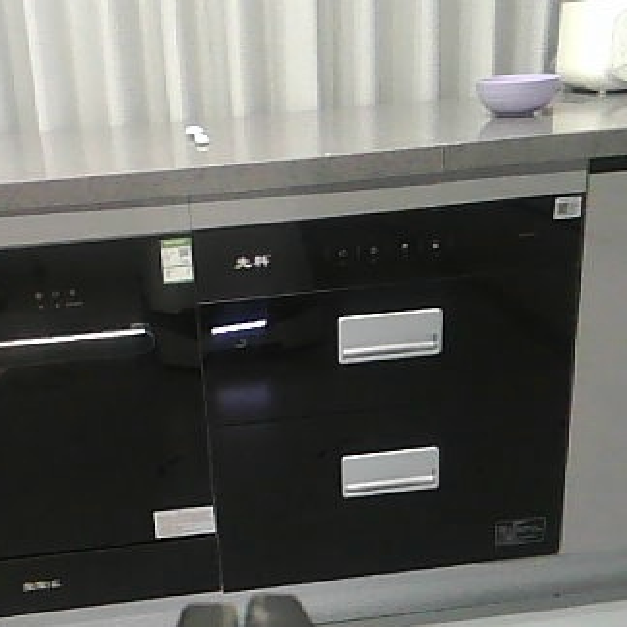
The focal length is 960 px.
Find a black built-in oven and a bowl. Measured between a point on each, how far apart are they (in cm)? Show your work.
Black built-in oven: at (391, 351), depth ≈ 149.5 cm
Bowl: at (511, 95), depth ≈ 154.2 cm
Offset across the image ≈ 45.6 cm
Depth offset = 154.2 − 149.5 = 4.7 cm
Total distance = √(offset across the image² + depth offset²) = √(45.6² + 4.7²) = 45.8 cm
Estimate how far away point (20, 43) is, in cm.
187.3
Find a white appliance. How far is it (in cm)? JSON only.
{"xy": [618, 41], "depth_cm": 174.0}
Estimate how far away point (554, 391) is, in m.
1.550
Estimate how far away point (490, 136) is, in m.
1.408
